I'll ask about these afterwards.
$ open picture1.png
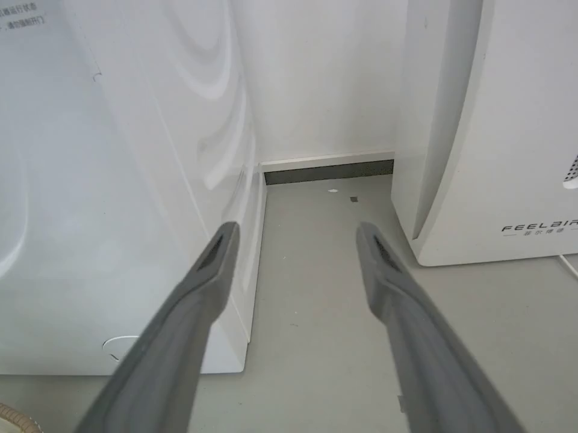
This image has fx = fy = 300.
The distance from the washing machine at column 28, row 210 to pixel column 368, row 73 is 25.1 in.
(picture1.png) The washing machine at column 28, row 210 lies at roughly 9.0 in from the camera.
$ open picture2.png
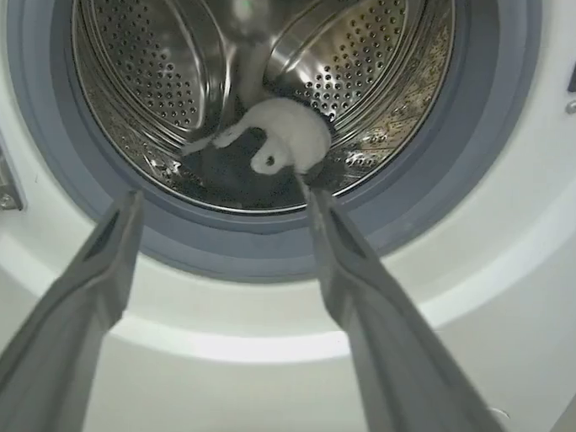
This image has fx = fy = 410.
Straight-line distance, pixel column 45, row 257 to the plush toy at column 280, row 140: 13.3 in.
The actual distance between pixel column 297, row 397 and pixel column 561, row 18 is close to 15.0 in.
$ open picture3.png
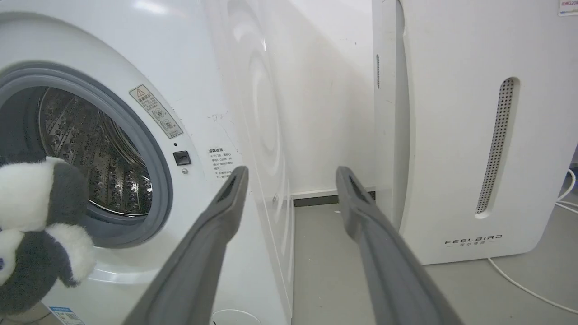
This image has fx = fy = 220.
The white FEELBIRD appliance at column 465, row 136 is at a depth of 16.9 in.
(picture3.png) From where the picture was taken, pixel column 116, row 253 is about 17.3 in away.
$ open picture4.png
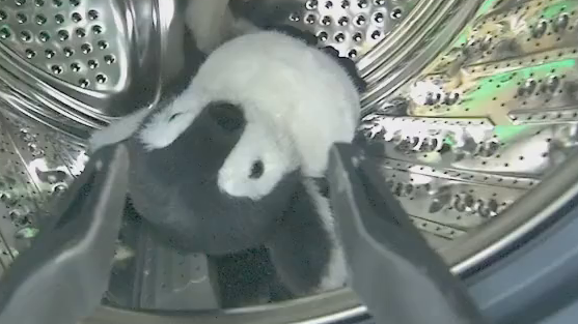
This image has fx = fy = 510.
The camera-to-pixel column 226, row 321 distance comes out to 8.6 in.
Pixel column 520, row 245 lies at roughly 7.5 in from the camera.
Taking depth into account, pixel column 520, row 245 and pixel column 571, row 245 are 0.6 in apart.
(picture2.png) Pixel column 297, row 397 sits 17.0 in from the camera.
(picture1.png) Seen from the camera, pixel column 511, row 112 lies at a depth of 13.0 in.
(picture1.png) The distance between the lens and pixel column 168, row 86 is 9.9 in.
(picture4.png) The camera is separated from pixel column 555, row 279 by 7.1 in.
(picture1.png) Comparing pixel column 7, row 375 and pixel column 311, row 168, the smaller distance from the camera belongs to pixel column 7, row 375.
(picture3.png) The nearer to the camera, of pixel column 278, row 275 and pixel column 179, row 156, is pixel column 179, row 156.
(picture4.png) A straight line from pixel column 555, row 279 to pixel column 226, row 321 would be 4.9 in long.
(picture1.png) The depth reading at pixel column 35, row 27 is 5.9 in.
